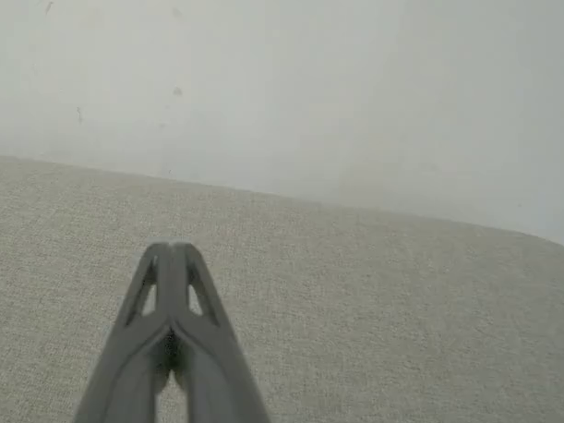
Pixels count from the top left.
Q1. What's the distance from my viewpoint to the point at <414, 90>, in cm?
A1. 53.3

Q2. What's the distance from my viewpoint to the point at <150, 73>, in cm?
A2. 50.7

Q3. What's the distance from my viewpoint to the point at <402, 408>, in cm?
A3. 27.2

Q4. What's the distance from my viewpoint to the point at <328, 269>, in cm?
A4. 36.1

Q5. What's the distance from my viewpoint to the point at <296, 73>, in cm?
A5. 51.6

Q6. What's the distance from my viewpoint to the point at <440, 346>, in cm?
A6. 32.1

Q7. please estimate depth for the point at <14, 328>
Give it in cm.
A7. 23.8

